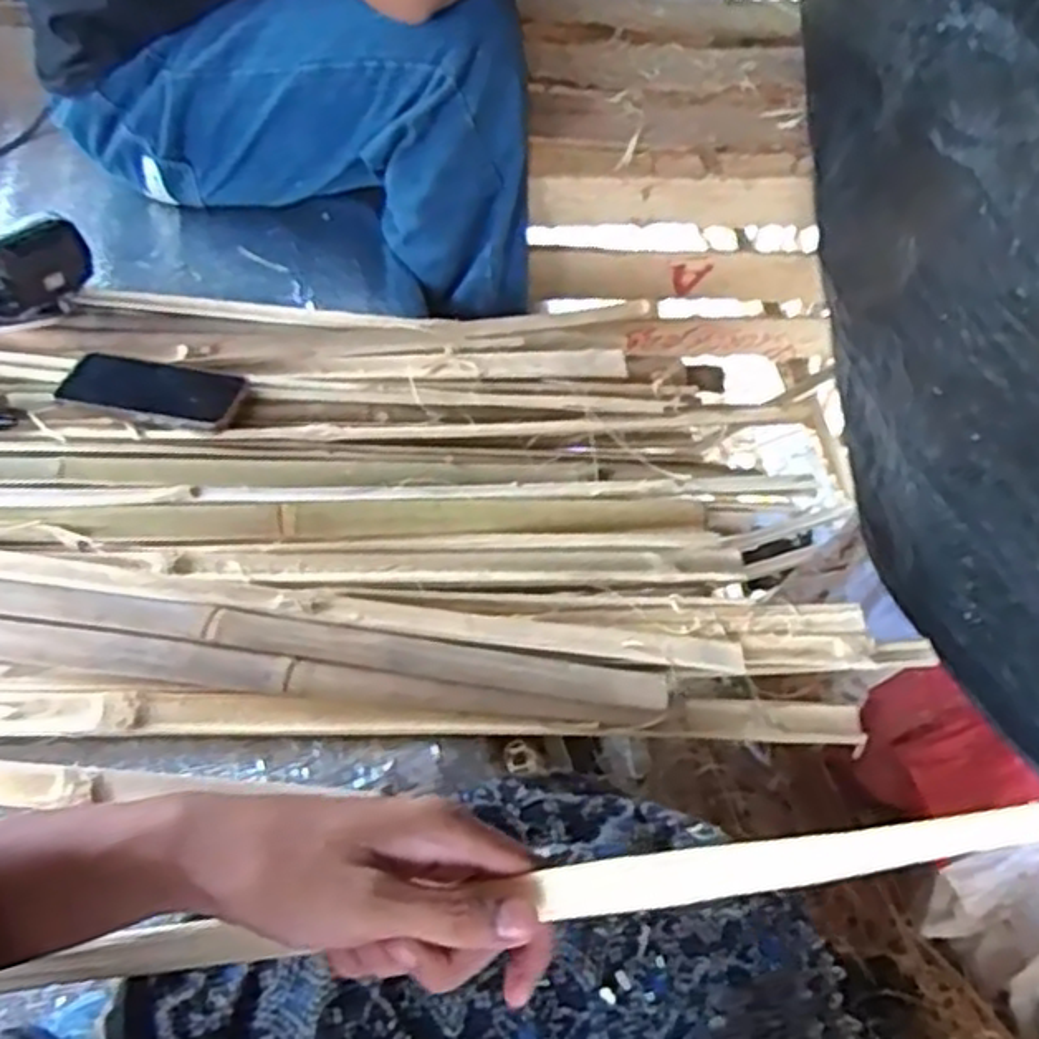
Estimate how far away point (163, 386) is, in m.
0.924
